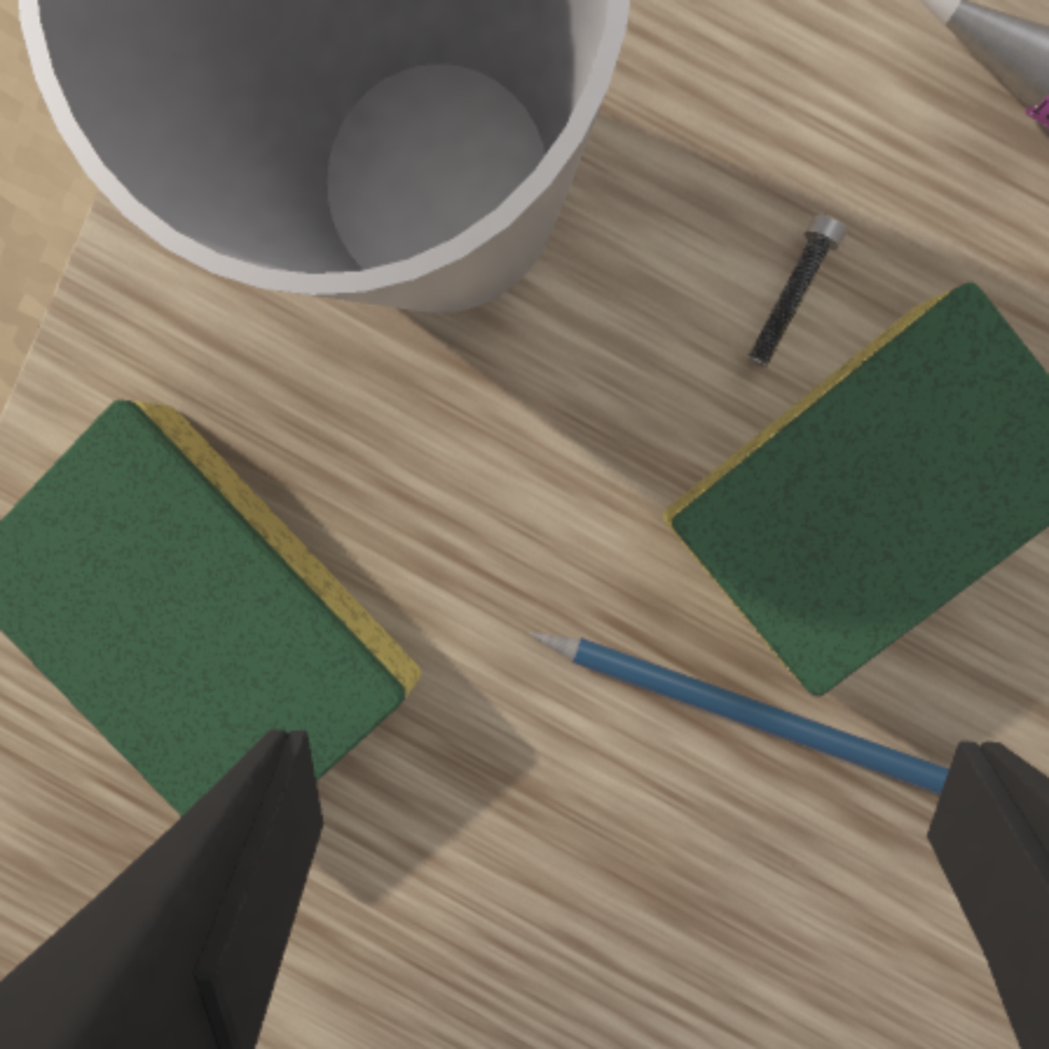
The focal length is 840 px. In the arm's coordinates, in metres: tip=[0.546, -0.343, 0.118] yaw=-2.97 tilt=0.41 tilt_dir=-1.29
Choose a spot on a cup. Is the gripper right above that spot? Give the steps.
Cup: pixel (333, 132)
Going straight down, the gripper lands at: (605, 605)
Offset right in the image ~ -0.072 m
Offset up in the image ~ 0.123 m
Image right, in the arm's axes = (cos(yaw), sin(yaw)) = (cos(-2.97), sin(-2.97)) = (-0.985, -0.171)
Image up, in the arm's axes = (-sin(yaw), cos(yaw)) = (0.171, -0.985)
Move = offset right * image right + offset up * image up = -0.072 * (-0.985, -0.171) + 0.123 * (0.171, -0.985) = (0.092, -0.109) m
Target = tip + move = (0.546, -0.343) + (0.092, -0.109) = (0.638, -0.452) m
Distance to move = sqrt(0.092**2 + (-0.109)**2) = 0.143 m
Lined up (within 0.02 m)? 0.143 >= 0.02, so no
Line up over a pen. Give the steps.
Pen: pixel (748, 712)
Going straight down, the gripper lands at: (605, 605)
Offset right in the image ~ 0.038 m
Offset up in the image ~ -0.027 m
Image right, in the arm's axes = (cos(yaw), sin(yaw)) = (cos(-2.97), sin(-2.97)) = (-0.985, -0.171)
Image up, in the arm's axes = (-sin(yaw), cos(yaw)) = (0.171, -0.985)
Move = offset right * image right + offset up * image up = 0.038 * (-0.985, -0.171) + (-0.027) * (0.171, -0.985) = (-0.042, 0.020) m
Target = tip + move = (0.546, -0.343) + (-0.042, 0.020) = (0.504, -0.323) m
Distance to move = sqrt((-0.042)**2 + 0.020**2) = 0.047 m
Lined up already (within 0.02 m)? 0.047 >= 0.02, so no
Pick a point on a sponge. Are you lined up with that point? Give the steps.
Sponge: pixel (890, 488)
Going straight down, the gripper lands at: (605, 605)
Offset right in the image ~ 0.064 m
Offset up in the image ~ 0.034 m
Image right, in the arm's axes = (cos(yaw), sin(yaw)) = (cos(-2.97), sin(-2.97)) = (-0.985, -0.171)
Image up, in the arm's axes = (-sin(yaw), cos(yaw)) = (0.171, -0.985)
Move = offset right * image right + offset up * image up = 0.064 * (-0.985, -0.171) + 0.034 * (0.171, -0.985) = (-0.057, -0.044) m
Target = tip + move = (0.546, -0.343) + (-0.057, -0.044) = (0.489, -0.387) m
Distance to move = sqrt((-0.057)**2 + (-0.044)**2) = 0.072 m
Lined up (within 0.02 m)? 0.072 >= 0.02, so no
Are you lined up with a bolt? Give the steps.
Bolt: pixel (797, 284)
Going straight down, the gripper lands at: (605, 605)
Offset right in the image ~ 0.046 m
Offset up in the image ~ 0.084 m
Image right, in the arm's axes = (cos(yaw), sin(yaw)) = (cos(-2.97), sin(-2.97)) = (-0.985, -0.171)
Image up, in the arm's axes = (-sin(yaw), cos(yaw)) = (0.171, -0.985)
Move = offset right * image right + offset up * image up = 0.046 * (-0.985, -0.171) + 0.084 * (0.171, -0.985) = (-0.031, -0.091) m
Target = tip + move = (0.546, -0.343) + (-0.031, -0.091) = (0.515, -0.434) m
Distance to move = sqrt((-0.031)**2 + (-0.091)**2) = 0.096 m
Lined up (within 0.02 m)? 0.096 >= 0.02, so no
